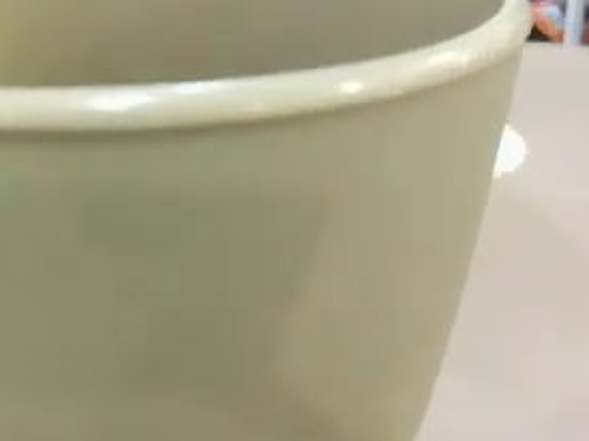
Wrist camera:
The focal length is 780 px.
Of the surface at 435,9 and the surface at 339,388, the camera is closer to the surface at 339,388.
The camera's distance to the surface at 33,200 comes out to 5.1 cm.
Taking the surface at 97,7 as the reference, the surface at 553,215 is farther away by 30.3 cm.
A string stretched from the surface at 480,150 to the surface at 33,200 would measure 3.9 cm.
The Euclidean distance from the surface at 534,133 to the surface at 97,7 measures 44.0 cm.
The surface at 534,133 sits 51.1 cm from the camera.
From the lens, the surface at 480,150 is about 6.9 cm away.
